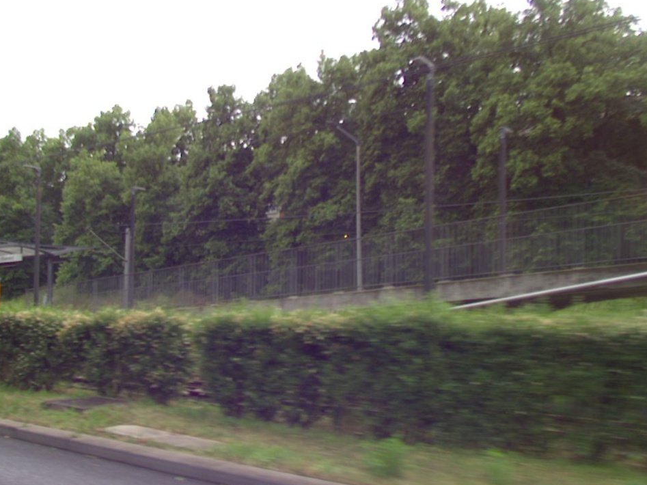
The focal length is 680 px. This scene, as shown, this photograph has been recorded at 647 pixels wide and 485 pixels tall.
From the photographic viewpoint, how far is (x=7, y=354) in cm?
1134

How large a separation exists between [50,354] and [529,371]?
25.3 feet

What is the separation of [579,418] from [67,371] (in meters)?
8.19

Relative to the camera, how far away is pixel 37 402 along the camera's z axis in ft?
29.7

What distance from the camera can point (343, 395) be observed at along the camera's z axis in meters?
7.48

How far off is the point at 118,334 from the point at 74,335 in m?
1.11

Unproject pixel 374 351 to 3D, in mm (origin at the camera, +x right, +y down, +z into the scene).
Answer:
(567, 1201, 7782)

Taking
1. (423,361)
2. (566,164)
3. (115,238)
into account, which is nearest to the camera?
(423,361)

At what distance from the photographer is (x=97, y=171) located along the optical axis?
2156 inches

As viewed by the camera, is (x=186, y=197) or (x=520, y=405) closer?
(x=520, y=405)

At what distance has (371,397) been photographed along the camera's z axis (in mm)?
7352

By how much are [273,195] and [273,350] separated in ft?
137

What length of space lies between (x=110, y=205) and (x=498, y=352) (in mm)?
51560

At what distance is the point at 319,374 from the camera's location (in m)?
7.97

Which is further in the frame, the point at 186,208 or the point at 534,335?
the point at 186,208

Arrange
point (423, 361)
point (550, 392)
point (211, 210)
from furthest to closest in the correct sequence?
point (211, 210) → point (423, 361) → point (550, 392)

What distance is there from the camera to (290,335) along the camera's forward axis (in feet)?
25.4

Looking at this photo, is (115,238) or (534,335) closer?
(534,335)

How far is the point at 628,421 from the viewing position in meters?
5.95

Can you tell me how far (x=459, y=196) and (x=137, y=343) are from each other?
3164 cm

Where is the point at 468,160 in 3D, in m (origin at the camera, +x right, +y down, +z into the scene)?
(8.96, -4.97, 45.54)

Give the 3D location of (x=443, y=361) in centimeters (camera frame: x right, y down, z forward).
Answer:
(115, 112, 676)

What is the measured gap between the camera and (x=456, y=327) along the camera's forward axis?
6.71 meters
